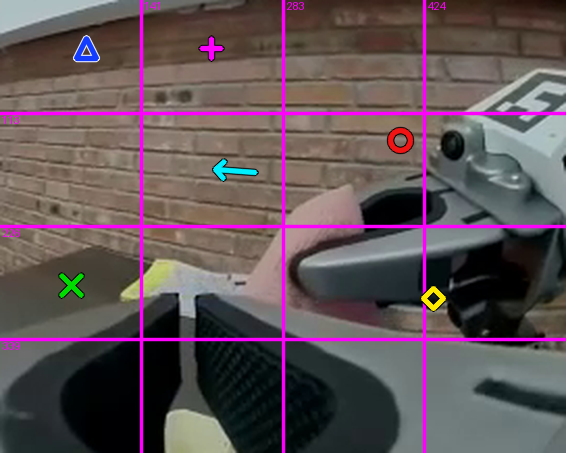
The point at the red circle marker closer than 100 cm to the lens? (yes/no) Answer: yes
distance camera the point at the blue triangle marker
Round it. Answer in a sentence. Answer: As far as I can tell, the point at the blue triangle marker is 71 cm from the camera.
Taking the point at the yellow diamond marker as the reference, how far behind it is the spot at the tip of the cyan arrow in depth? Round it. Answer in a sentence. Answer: The front-to-back separation from the point at the yellow diamond marker back to the spot at the tip of the cyan arrow is 57 cm.
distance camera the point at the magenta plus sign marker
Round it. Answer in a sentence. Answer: The point at the magenta plus sign marker is at a depth of 67 cm.
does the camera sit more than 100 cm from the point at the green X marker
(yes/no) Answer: no
